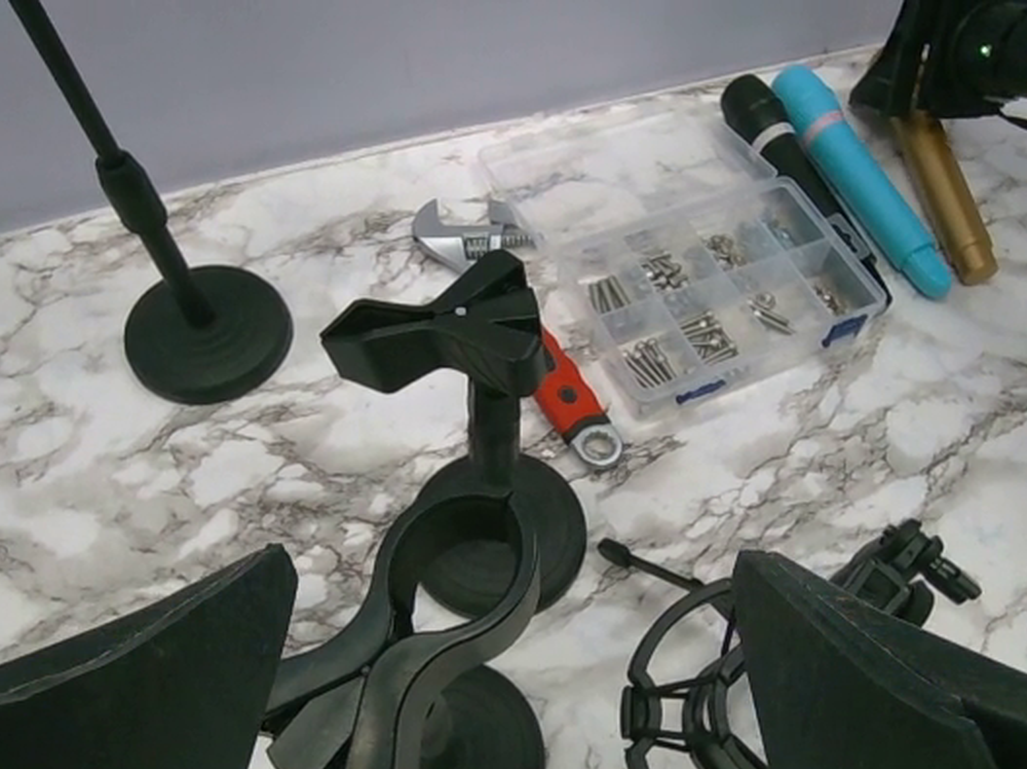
Q1. How much jaw opening does the round-based stand seen at (188, 365) require?
A1. 0.108 m.

Q2. Do you think the thin stand seen at (209, 331) or the gold microphone seen at (928, 156) is closer to the camera?
A2. The thin stand.

Q3. I need the actual distance from the thin stand seen at (209, 331) to the black microphone seen at (751, 106), not the on-screen one.
A3. 0.452 m.

